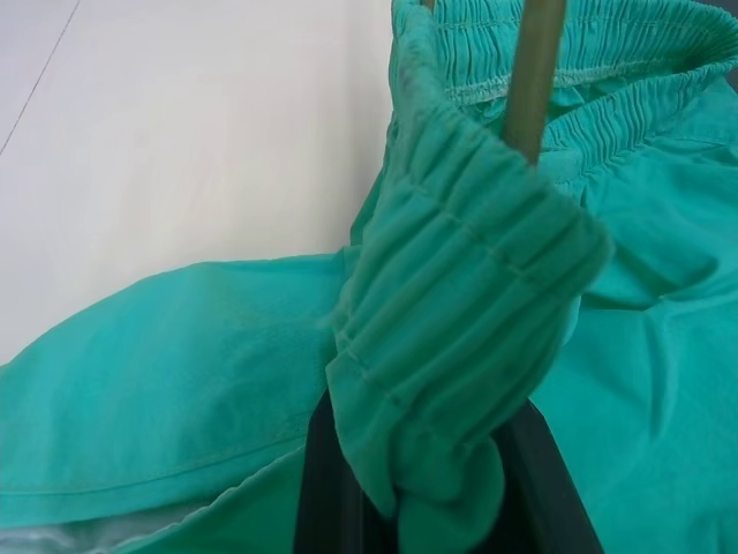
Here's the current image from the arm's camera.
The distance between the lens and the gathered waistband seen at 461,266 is 5.6 cm.
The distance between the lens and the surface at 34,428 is 13.6 cm.
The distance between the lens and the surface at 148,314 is 15.2 cm.
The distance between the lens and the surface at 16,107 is 26.5 cm.
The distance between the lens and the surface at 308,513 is 5.5 cm.
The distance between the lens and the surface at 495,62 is 11.4 cm.
